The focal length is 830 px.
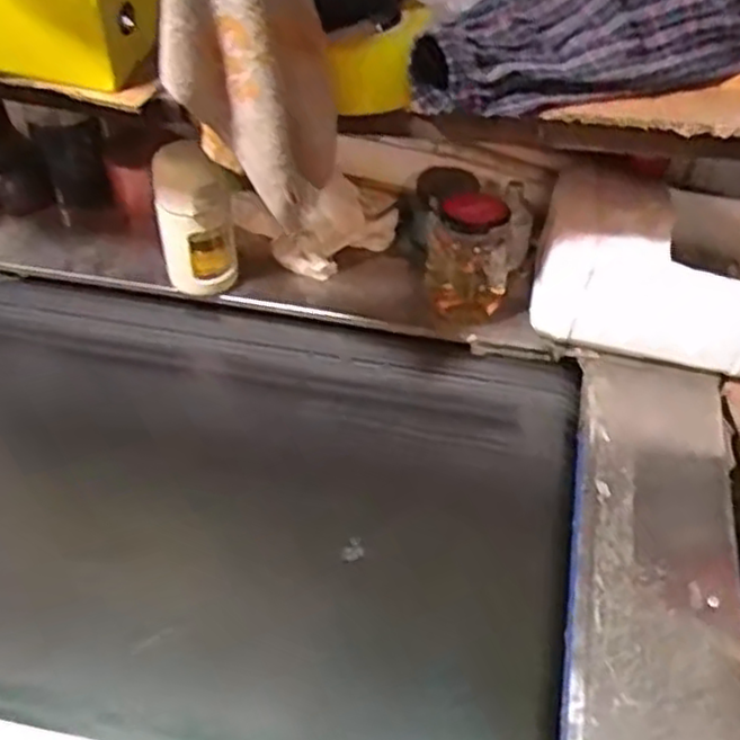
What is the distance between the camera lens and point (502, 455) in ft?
2.536

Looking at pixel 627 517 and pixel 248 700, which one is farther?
pixel 627 517

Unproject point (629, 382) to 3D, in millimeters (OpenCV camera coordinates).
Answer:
(260, 13, 829)

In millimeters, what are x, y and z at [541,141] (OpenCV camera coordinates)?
(139, -186, 680)

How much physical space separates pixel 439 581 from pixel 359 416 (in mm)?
187

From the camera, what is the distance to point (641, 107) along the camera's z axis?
2.224 feet

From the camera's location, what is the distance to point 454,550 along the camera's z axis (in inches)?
27.11

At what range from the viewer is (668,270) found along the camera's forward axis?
0.785 m

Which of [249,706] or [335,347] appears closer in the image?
[249,706]

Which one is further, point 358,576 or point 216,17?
point 358,576

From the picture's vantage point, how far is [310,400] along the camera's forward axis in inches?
31.65

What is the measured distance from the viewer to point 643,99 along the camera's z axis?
26.65 inches

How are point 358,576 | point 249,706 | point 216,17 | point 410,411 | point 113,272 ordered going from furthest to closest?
point 113,272, point 410,411, point 358,576, point 249,706, point 216,17

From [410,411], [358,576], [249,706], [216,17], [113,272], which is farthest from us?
[113,272]

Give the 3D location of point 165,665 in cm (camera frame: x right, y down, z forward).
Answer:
(-15.8, 22.7, 63.2)

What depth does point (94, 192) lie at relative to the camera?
1.084 meters

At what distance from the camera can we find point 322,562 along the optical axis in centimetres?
69.0

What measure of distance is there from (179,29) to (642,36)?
0.369m

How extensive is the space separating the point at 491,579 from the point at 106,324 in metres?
0.494

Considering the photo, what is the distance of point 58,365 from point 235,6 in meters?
0.464

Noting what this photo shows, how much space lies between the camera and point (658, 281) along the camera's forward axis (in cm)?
79.0

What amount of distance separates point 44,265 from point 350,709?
1.994 feet

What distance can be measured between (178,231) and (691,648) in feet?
1.949
